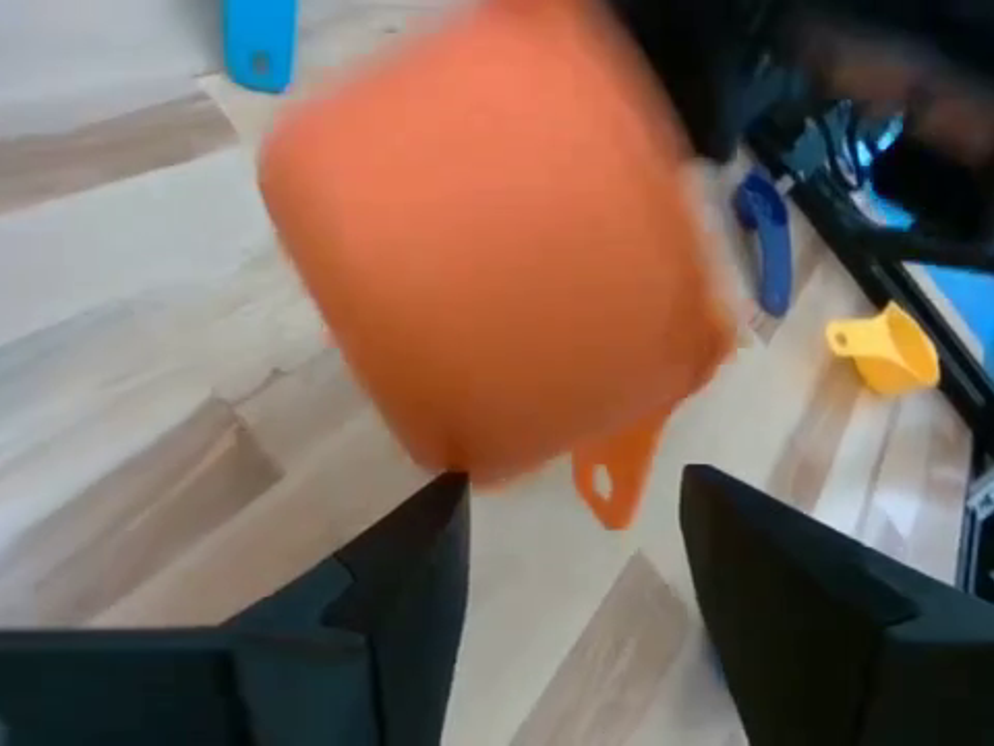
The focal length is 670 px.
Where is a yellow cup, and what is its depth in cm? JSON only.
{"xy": [885, 340], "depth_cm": 53.5}
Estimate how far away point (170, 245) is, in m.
0.269
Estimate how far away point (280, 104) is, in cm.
33.8
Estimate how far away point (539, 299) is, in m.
0.098
